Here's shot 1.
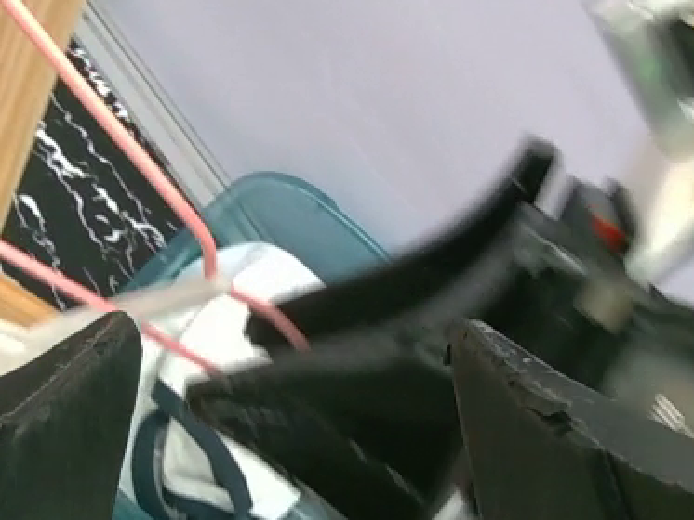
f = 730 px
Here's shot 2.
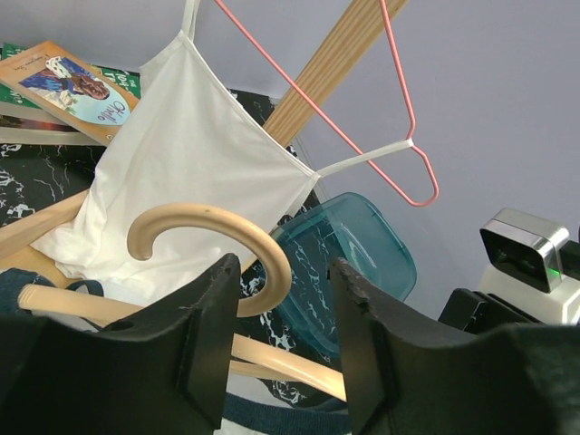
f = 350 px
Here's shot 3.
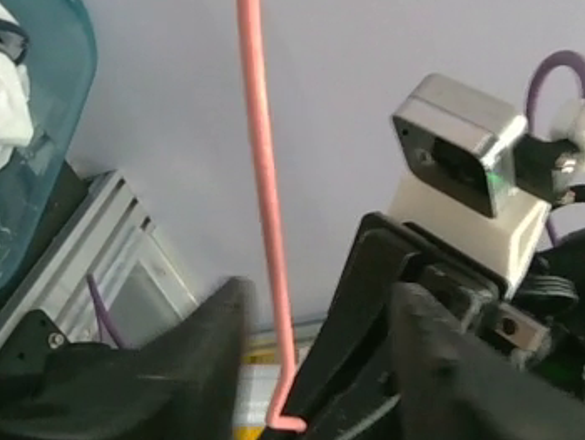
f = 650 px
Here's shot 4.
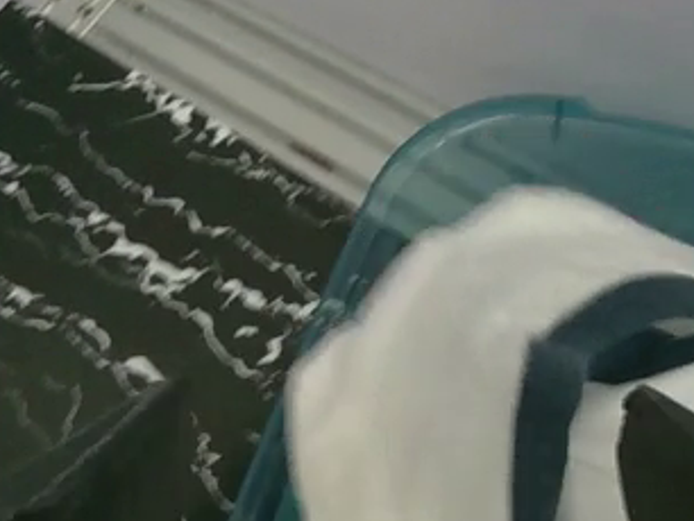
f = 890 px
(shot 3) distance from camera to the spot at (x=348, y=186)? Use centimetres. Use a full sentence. The depth at the spot at (x=348, y=186) is 74.9 cm.
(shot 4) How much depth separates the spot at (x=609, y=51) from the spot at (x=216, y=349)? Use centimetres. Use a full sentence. The additional distance from the camera to the spot at (x=216, y=349), beyond the spot at (x=609, y=51), is 9.6 cm.
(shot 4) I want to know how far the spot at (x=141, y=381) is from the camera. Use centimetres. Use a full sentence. The spot at (x=141, y=381) appears at a camera distance of 51.7 cm.
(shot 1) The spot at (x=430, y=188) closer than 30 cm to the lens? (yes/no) No.
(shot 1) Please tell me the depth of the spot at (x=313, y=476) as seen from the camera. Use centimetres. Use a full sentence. The spot at (x=313, y=476) appears at a camera distance of 20.5 cm.
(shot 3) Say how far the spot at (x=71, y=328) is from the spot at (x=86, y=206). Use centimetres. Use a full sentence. distance from the spot at (x=71, y=328) to the spot at (x=86, y=206) is roughly 14.3 cm
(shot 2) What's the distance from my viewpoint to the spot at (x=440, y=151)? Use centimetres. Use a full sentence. Along the camera's viewing axis, the spot at (x=440, y=151) is 72.3 cm out.
